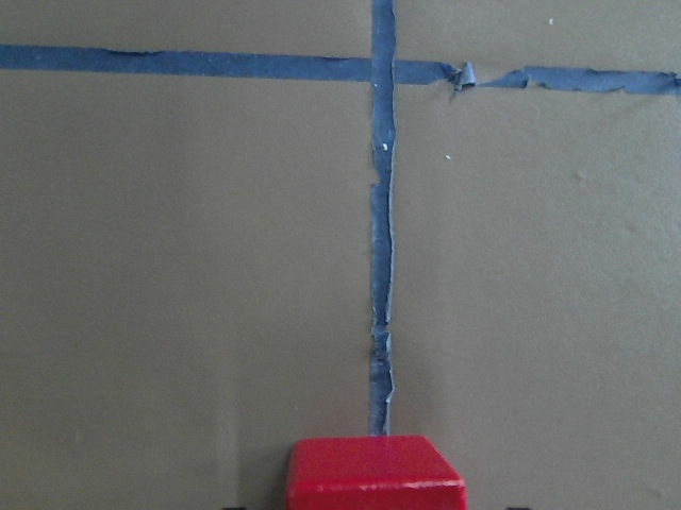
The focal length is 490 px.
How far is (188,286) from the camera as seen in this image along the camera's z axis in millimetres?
187

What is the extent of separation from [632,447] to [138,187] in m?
0.216

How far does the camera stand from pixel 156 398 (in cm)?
18.2

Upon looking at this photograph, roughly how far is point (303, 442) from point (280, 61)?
14.8 cm

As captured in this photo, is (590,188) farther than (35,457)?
Yes

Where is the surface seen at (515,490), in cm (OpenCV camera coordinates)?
(6.6, 8.8, 18.6)

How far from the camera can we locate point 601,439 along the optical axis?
191mm

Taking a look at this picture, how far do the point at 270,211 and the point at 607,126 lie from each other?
5.63 inches

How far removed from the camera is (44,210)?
0.614 ft

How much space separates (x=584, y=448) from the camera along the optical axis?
190 millimetres

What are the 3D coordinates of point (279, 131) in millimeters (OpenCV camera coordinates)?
(-24, -50, 196)

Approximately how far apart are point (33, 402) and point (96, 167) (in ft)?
0.295

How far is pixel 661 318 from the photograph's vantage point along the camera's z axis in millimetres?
197

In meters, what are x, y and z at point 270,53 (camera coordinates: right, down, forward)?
(-0.028, -0.082, 0.199)

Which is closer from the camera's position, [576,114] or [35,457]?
[35,457]

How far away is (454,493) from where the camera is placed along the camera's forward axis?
0.140 m

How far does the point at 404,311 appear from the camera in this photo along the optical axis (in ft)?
0.627

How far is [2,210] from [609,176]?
0.239 m

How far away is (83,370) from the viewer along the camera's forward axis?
18.2 cm

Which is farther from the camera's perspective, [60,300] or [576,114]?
[576,114]
